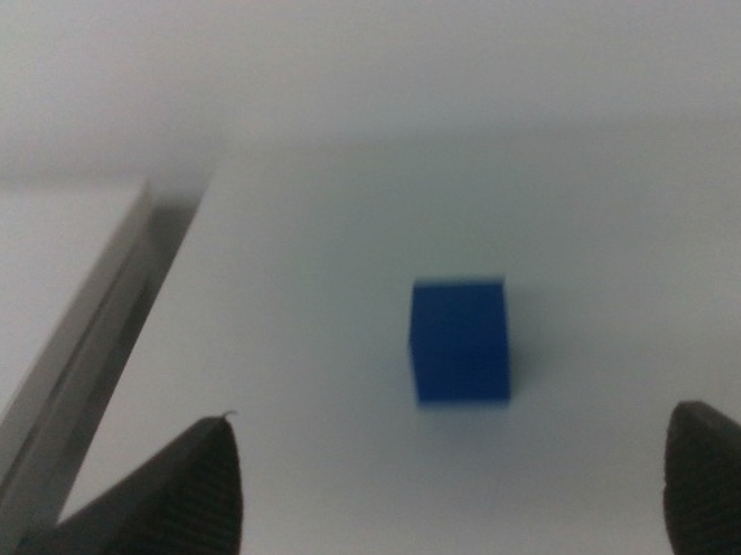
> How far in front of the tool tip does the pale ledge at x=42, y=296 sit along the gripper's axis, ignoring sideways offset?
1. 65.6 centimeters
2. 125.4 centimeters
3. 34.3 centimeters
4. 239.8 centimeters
3
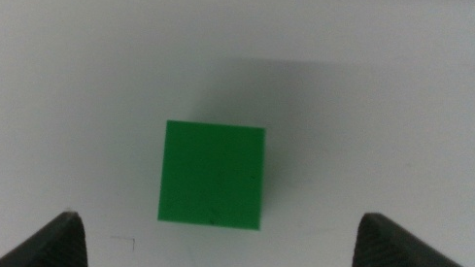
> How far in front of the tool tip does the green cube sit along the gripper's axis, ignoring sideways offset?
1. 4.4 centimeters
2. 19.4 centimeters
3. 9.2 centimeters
3
